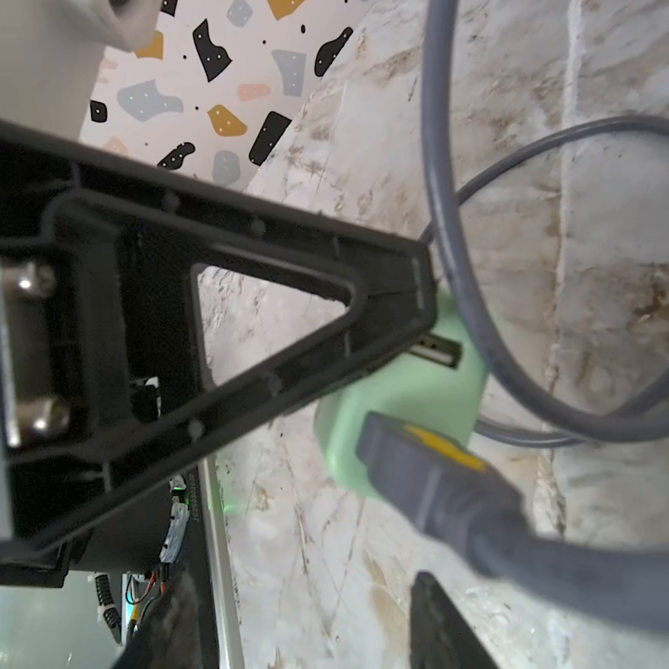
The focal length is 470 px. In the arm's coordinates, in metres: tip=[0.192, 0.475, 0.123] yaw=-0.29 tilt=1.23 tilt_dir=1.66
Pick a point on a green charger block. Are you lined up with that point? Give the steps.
Green charger block: at (409, 409)
Going straight down, the gripper lands at: (529, 632)
Gap right in the picture ≈ 0.034 m (measured in the arm's xy plane; from this camera angle, the point appears left of the landing spot)
Gap up in the picture ≈ 0.025 m
Picture right, in the arm's axes = (cos(yaw), sin(yaw)) = (cos(-0.29), sin(-0.29)) = (0.958, -0.286)
Picture up, in the arm's axes = (-sin(yaw), cos(yaw)) = (0.286, 0.958)
Move = gap right × picture right + gap up × picture up = 0.034 × (0.958, -0.286) + 0.025 × (0.286, 0.958) = (0.040, 0.014) m
Target = tip + move = (0.192, 0.475) + (0.040, 0.014) = (0.232, 0.489) m
Distance to move = √(0.040² + 0.014²) = 0.042 m
Lined up (within 0.02 m)? 0.042 ≥ 0.02, so no
